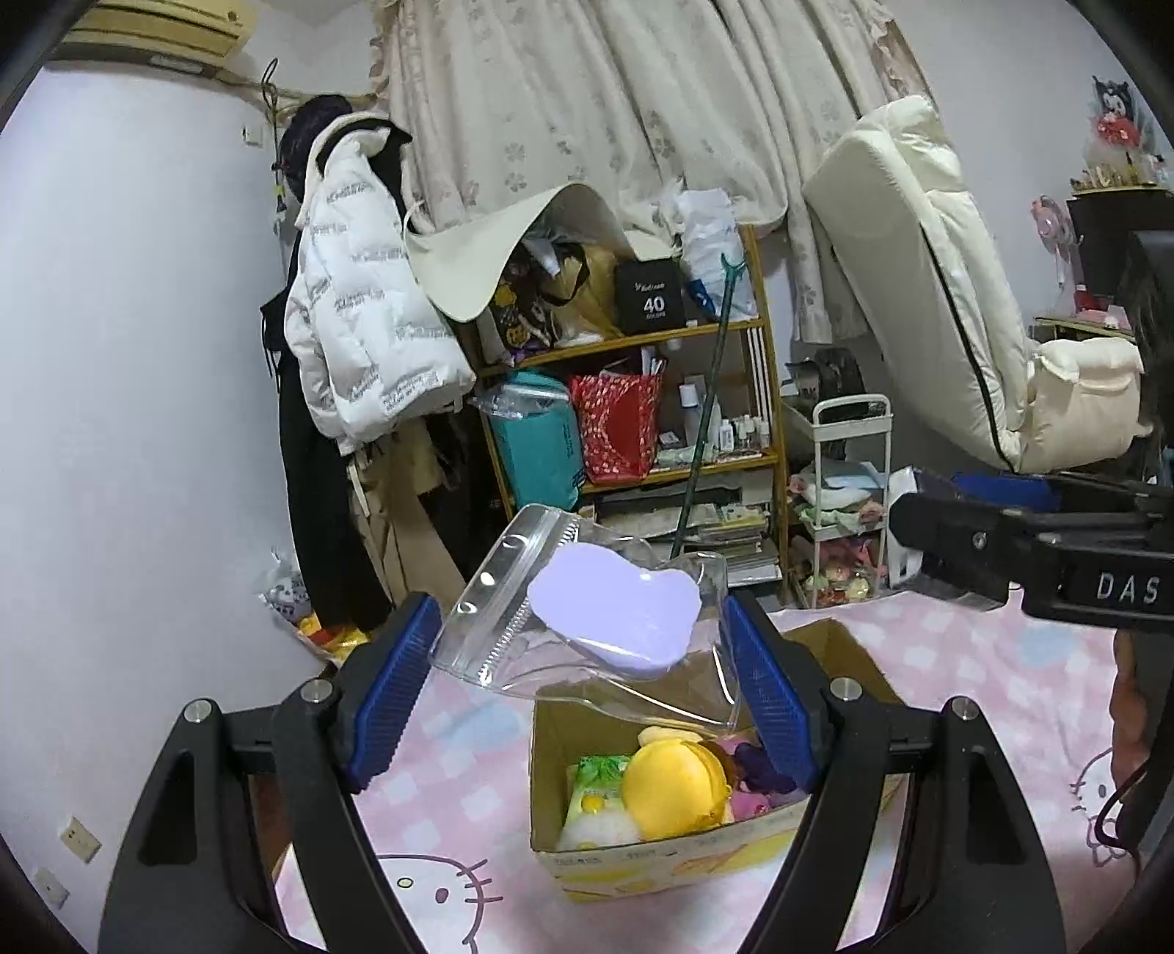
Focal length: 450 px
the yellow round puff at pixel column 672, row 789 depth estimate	23.9 centimeters.
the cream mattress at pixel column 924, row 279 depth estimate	58.2 centimeters.
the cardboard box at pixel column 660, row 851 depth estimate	18.4 centimeters.
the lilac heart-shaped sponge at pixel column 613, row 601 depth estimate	10.8 centimeters.
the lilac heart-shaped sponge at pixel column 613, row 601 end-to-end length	4.3 centimeters.
